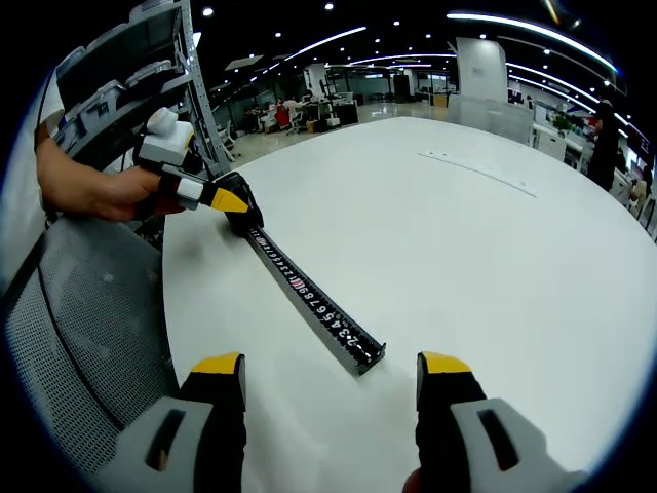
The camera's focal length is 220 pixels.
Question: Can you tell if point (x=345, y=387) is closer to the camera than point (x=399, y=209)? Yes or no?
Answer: yes

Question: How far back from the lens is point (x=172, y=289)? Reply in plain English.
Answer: From where the picture was taken, point (x=172, y=289) is about 24 cm away.

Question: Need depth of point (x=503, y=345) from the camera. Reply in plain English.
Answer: Seen from the camera, point (x=503, y=345) lies at a depth of 13 cm.

